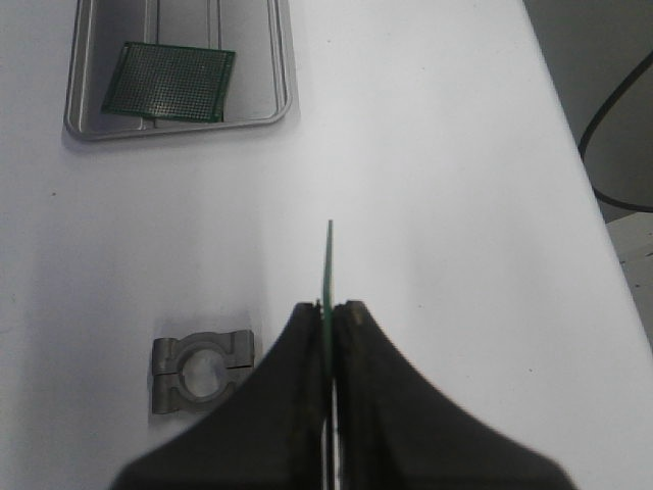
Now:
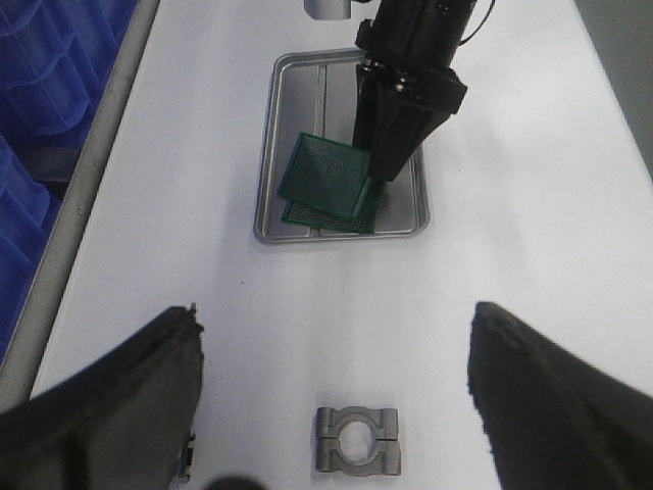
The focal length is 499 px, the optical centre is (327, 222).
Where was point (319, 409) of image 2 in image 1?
[156, 341]
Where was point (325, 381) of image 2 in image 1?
[166, 306]
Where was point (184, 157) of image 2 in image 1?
out of view
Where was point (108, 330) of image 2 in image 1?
out of view
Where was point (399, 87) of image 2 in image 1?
out of view
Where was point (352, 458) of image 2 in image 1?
[198, 394]
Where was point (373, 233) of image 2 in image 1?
[224, 121]
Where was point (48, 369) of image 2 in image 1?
out of view
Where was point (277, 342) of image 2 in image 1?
[101, 265]
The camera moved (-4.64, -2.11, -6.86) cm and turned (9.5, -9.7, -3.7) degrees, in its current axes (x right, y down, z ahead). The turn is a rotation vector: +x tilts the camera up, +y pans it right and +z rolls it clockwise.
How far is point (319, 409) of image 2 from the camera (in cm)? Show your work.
Match in image 1: (156, 341)
Lens distortion: small
Corrected for the turn = (156, 341) rotated by (-9.5, 9.7, 3.7) degrees = (230, 416)
Disparity in x = 230 - 319 = -89 px
Pixels from centre = 230 - 327 = -97 px
Depth = (focal length * move right - pixels from centre * move ahead) / disparity = (499 * (-4.64) - (-97) * (-6.86)) / (-89) = (-2315.36 - 665.42) / (-89) = -2980.78 / (-89) = 33.5 cm
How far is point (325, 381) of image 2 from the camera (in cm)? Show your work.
Match in image 1: (166, 306)
Lens distortion: small
Corrected for the turn = (166, 306) rotated by (-9.5, 9.7, 3.7) degrees = (243, 381)
Disparity in x = 243 - 325 = -82 px
Pixels from centre = 243 - 327 = -84 px
Depth = (focal length * move right - pixels from centre * move ahead) / disparity = (499 * (-4.64) - (-84) * (-6.86)) / (-82) = (-2315.36 - 576.24) / (-82) = -2891.6 / (-82) = 35.3 cm
